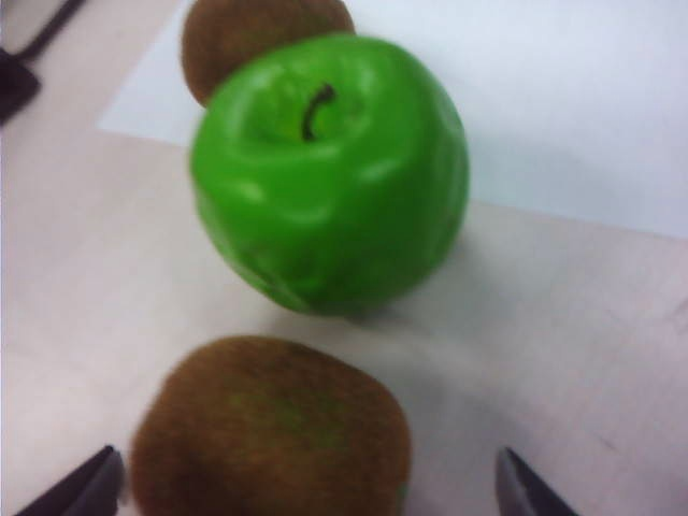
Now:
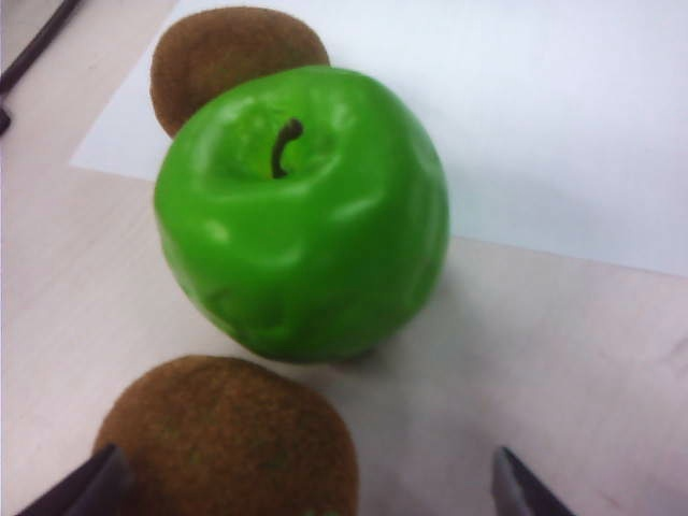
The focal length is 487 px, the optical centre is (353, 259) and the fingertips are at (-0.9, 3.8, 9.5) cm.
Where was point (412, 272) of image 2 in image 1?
[434, 229]
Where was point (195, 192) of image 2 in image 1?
[229, 155]
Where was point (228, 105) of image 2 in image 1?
[259, 73]
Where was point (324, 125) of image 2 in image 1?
[353, 90]
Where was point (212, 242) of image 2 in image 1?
[247, 201]
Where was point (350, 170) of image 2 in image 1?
[378, 132]
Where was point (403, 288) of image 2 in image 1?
[426, 244]
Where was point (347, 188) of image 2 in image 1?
[375, 149]
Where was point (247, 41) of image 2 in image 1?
[275, 8]
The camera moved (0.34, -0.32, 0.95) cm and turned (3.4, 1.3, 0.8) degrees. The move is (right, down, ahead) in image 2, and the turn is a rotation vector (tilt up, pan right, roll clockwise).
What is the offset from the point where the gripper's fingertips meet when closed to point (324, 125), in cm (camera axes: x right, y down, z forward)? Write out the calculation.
Match in image 1: (353, 90)
Lens distortion: small
Without the rotation = (353, 90) rotated by (-3.4, -1.3, -0.8) degrees = (340, 122)
Parallax in x = 340 - 324 = 16 px
Pixels from centre = 340 - 353 = -13 px
Depth = (focal length * move right - pixels from centre * move ahead) / parallax = (487 * 0.34 - (-13) * 0.95) / 16 = (165.58 - (-12.35)) / 16 = 177.93 / 16 = 11.1 cm
Right of the camera = (x - centre x) * depth / focal length = (324 - 353) * 11.1 / 487 = -0.7 cm
Down from the camera = (y - centre y) * depth / focal length = (125 - 259) * 11.1 / 487 = -3.1 cm
Offset = (right, down, depth) - fingertips = (-0.7, -3.1, 11.1) - (-0.9, 3.8, 9.5) = (0.2, -6.9, 1.6) cm
Is that point where the fingertips would close? no
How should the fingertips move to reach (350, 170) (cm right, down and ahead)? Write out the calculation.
Match in image 1: (378, 132)
Lens distortion: small
Without the rotation = (378, 132) rotated by (-3.4, -1.3, -0.8) degrees = (365, 162)
Parallax in x = 365 - 350 = 15 px
Pixels from centre = 365 - 353 = 12 px
Depth = (focal length * move right - pixels from centre * move ahead) / parallax = (487 * 0.34 - 12 * 0.95) / 15 = (165.58 - 11.4) / 15 = 154.18 / 15 = 10.3 cm
Right of the camera = (x - centre x) * depth / focal length = (350 - 353) * 10.3 / 487 = -0.1 cm
Down from the camera = (y - centre y) * depth / focal length = (170 - 259) * 10.3 / 487 = -1.9 cm
Offset = (right, down, depth) - fingertips = (-0.1, -1.9, 10.3) - (-0.9, 3.8, 9.5) = (0.8, -5.7, 0.8) cm
Is that point where the fingertips would close? no
